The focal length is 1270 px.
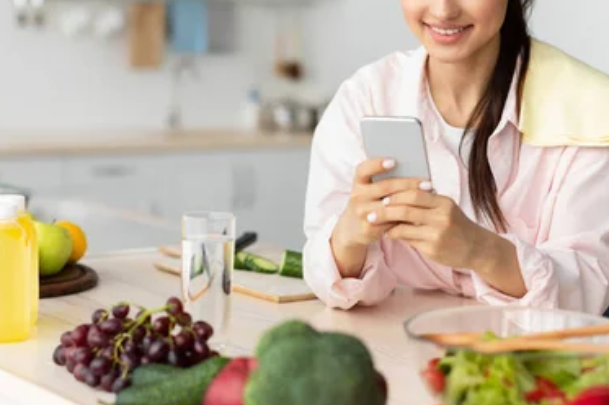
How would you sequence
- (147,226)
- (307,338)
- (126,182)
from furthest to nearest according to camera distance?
(126,182) → (147,226) → (307,338)

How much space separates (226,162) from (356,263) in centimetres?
321

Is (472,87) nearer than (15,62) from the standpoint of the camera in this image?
Yes

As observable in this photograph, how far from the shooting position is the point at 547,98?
1.98 metres

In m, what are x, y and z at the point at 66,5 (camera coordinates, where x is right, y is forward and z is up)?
(-1.00, 5.28, 0.82)

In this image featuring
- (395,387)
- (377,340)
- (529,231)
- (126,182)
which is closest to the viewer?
(395,387)

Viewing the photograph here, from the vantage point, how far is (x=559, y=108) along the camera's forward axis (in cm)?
196

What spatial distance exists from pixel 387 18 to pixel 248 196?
1.09 meters

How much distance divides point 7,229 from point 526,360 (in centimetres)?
71

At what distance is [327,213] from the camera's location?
2.08m

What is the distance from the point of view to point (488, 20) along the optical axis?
1920 millimetres

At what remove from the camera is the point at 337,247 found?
1922 mm

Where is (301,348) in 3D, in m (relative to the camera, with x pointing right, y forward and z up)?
(0.00, 1.14, -0.13)

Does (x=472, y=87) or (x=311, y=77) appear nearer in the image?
(x=472, y=87)

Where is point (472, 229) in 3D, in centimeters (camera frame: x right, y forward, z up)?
(23, 176, -4)

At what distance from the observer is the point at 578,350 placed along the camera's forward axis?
113cm

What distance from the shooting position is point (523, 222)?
2.05 meters

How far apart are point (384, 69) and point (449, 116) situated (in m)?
0.14

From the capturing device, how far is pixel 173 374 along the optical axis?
4.33 ft

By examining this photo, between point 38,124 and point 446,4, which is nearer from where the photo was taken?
point 446,4

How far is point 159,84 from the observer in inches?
220

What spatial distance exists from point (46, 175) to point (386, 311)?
2.88 metres

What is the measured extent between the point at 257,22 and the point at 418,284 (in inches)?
153
